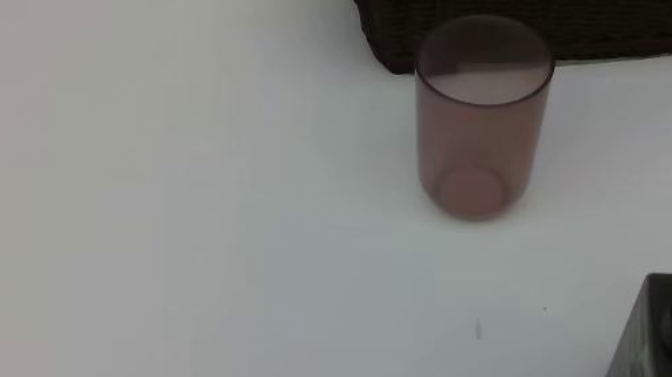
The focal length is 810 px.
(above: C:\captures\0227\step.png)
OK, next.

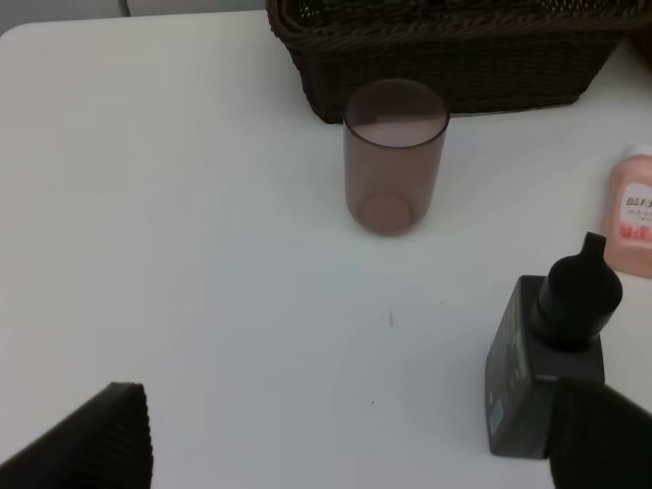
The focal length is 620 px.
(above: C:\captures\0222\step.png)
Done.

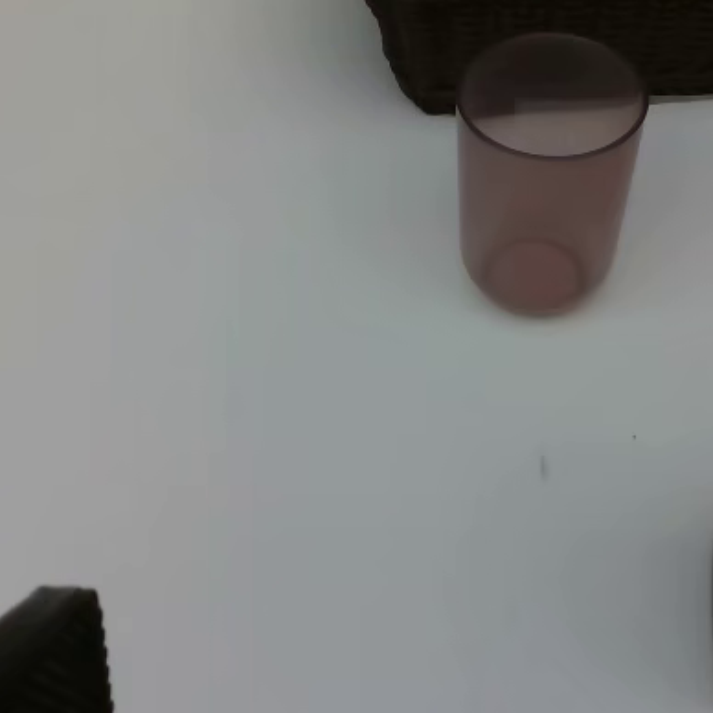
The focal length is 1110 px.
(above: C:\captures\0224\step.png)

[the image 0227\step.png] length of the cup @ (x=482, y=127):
10.6 cm
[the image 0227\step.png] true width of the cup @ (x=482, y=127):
6.1 cm
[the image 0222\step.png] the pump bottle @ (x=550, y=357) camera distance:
26.8 cm
